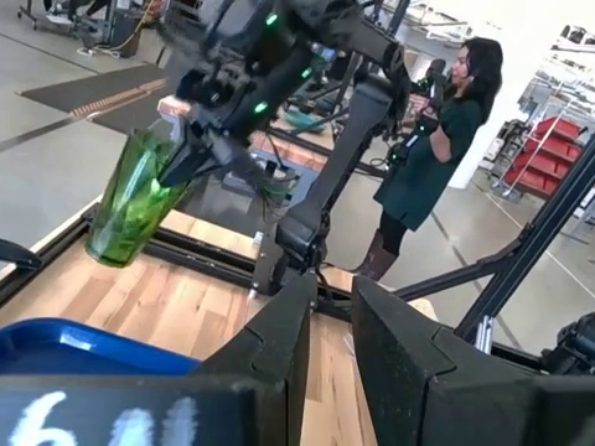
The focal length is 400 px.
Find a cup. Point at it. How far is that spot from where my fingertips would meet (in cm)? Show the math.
Where the fingertips would meet: at (335, 297), depth ≈ 11.0 cm
Cup: at (134, 198), depth ≈ 45.0 cm
Ahead = object depth - fingertip depth = 45.0 - 11.0 = 34.0 cm
Right of the fingertips ≈ -19.4 cm
Down from the fingertips ≈ -5.0 cm
Distance = √(ahead² + right² + down²) = √(34.0² + (-19.4)² + (-5.0)²) = 39.5 cm
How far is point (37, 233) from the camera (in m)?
1.97
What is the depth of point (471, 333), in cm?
77.2
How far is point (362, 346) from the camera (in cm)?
9.2
